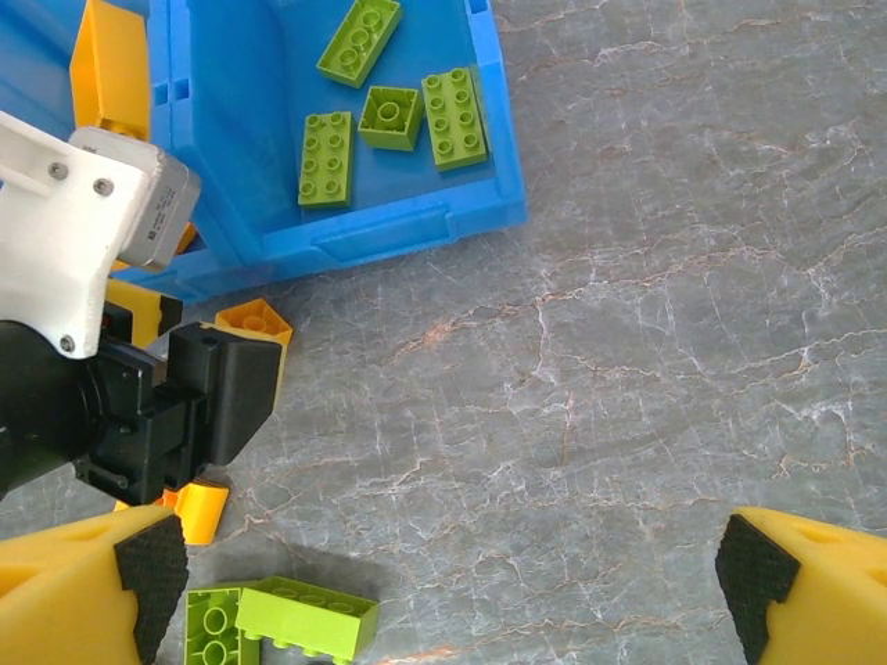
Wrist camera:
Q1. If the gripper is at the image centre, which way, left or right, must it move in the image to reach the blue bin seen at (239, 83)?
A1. left

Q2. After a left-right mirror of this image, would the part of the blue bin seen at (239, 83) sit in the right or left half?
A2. right

